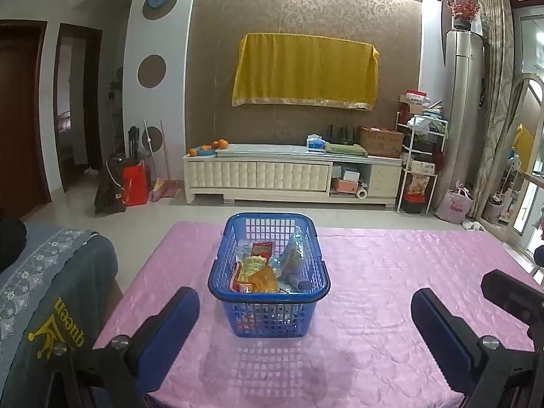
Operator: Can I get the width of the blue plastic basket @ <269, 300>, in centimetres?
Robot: Probably around 17.9 centimetres.
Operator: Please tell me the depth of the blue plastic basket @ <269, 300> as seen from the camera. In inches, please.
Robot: Its depth is about 11.9 inches.
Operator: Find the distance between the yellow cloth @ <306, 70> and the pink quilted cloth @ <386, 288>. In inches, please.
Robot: Roughly 66.9 inches in a straight line.
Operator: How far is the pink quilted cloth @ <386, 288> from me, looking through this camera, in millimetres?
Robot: I'd say 508 millimetres.
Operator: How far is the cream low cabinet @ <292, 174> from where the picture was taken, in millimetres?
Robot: It's 1737 millimetres away.
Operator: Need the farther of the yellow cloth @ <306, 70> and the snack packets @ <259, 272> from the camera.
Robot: The yellow cloth.
